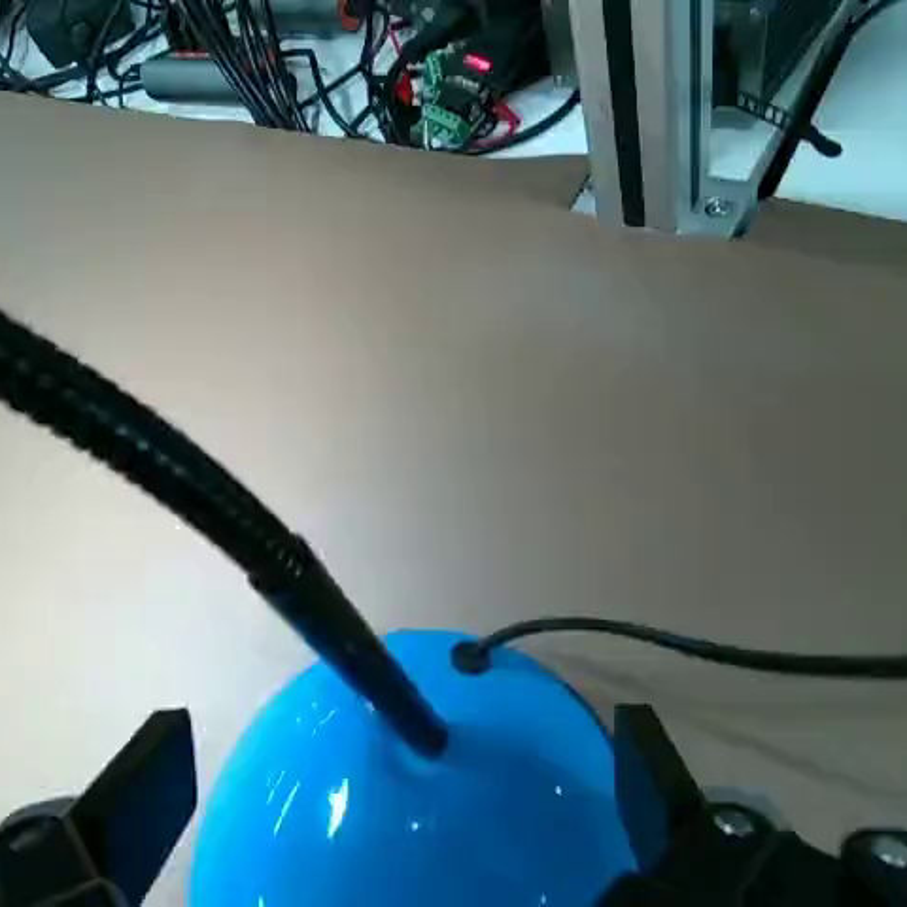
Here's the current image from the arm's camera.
need to line up on the blue lampshade at (324, 817), how much each way
[A] left 28 millimeters; down 56 millimeters
[B] right 28 millimeters; down 56 millimeters
[C] right 28 millimeters; up 56 millimeters
[D] left 28 millimeters; up 56 millimeters
A

if the hand moves 30 millimeters straight ahead, does it still fall short of the blue lampshade at (324, 817)
[A] No
[B] Yes
B

